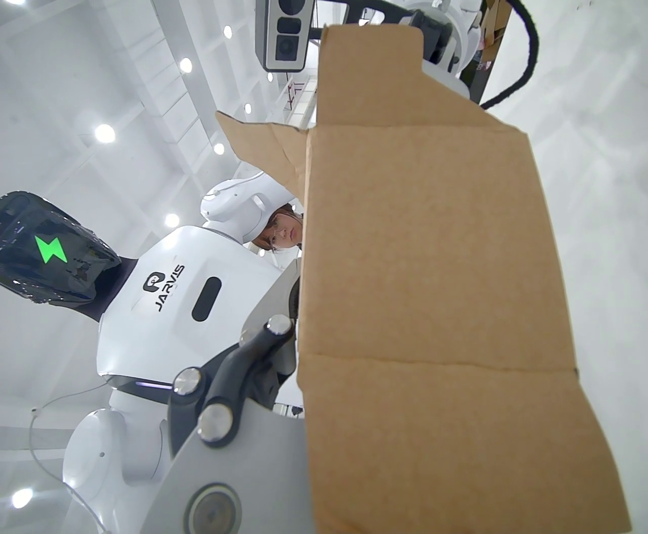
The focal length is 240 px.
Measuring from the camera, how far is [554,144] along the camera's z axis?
0.883 feet

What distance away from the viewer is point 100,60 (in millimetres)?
3286

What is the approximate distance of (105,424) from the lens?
0.310 meters

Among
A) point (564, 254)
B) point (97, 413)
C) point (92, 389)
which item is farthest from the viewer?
point (92, 389)

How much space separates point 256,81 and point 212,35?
1466 mm

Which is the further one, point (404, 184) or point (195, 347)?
point (195, 347)

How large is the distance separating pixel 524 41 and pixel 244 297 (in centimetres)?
58.2

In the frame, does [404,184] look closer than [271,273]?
Yes

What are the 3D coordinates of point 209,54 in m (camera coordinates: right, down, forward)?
(-2.117, -3.980, 4.579)

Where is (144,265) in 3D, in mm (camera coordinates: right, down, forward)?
(-275, 19, 376)

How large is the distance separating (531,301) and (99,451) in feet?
1.569

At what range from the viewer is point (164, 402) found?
352 mm

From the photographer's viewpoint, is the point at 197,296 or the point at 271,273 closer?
the point at 197,296

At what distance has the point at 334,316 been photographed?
62mm

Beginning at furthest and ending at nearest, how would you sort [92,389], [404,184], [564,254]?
[92,389]
[564,254]
[404,184]

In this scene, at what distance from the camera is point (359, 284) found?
6.4 cm

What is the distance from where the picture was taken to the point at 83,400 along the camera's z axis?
3.239 metres

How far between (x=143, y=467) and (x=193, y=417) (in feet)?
1.402

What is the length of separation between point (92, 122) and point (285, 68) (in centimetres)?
501.4

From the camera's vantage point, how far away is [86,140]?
11.146 feet

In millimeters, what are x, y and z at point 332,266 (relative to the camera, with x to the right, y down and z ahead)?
(4, 4, 67)

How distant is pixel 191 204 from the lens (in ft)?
16.021

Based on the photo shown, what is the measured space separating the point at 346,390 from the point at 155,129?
5658 mm
